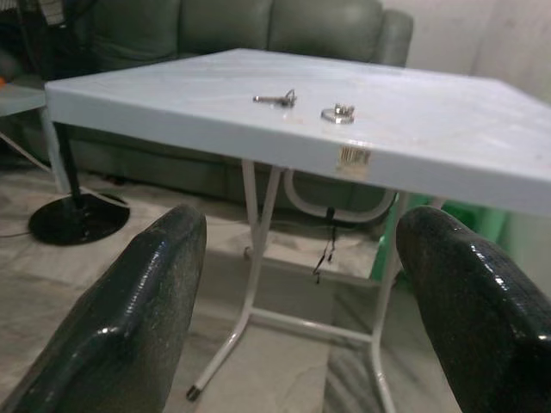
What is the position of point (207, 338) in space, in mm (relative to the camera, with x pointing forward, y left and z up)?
(949, 184, -373)

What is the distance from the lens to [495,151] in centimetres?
35.2

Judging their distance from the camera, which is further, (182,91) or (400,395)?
(400,395)

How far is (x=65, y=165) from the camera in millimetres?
1270

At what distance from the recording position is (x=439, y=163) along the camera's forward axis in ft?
1.078

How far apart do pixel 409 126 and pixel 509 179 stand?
0.122 meters

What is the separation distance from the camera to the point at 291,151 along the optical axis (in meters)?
0.358

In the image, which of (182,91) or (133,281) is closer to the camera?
(133,281)

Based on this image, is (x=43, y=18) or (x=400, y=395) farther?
(x=43, y=18)

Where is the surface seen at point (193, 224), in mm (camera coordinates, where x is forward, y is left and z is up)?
(89, 21, -6)

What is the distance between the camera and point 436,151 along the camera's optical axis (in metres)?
0.335

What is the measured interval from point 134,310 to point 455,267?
0.064 m

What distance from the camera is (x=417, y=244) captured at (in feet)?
0.301

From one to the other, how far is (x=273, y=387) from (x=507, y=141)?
739mm

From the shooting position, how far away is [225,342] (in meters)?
0.850

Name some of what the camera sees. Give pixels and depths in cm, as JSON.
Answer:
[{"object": "key", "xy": [275, 101], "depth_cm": 44.1}]

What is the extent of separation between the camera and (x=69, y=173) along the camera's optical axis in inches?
50.28

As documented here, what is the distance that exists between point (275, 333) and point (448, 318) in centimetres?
96.2
